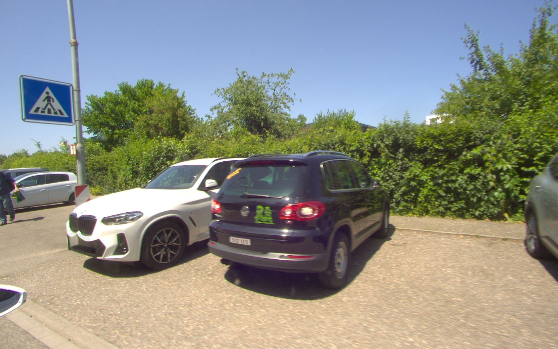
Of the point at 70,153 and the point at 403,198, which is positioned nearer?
the point at 403,198

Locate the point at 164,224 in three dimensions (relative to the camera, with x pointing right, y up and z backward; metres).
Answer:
(-1.76, -0.65, -4.36)

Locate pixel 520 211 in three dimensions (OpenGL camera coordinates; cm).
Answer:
(591, -76, -700)

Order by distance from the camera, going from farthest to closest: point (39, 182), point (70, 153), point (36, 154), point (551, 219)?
point (36, 154) → point (70, 153) → point (39, 182) → point (551, 219)

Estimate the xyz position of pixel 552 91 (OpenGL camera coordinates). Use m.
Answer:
(6.69, 2.08, -6.98)

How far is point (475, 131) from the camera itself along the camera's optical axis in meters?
6.57

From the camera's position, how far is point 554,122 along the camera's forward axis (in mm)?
5904

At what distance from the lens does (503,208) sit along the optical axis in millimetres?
6524

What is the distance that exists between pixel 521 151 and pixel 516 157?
0.21 m

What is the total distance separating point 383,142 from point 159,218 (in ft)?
20.0

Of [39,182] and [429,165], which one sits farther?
[39,182]

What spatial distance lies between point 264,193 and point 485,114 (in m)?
7.69

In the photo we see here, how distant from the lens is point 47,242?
20.3 feet

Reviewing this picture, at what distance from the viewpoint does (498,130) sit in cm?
655

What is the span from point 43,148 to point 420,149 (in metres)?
27.4

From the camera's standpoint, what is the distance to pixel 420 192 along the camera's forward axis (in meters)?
7.42

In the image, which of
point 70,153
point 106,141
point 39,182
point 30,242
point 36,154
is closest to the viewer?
point 30,242

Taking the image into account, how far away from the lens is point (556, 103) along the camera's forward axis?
6684 mm

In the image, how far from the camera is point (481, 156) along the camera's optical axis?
648cm

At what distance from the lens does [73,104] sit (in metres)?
5.88

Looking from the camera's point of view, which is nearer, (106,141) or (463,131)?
(463,131)

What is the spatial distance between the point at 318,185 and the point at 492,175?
5456 millimetres

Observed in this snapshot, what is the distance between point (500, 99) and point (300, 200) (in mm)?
8158
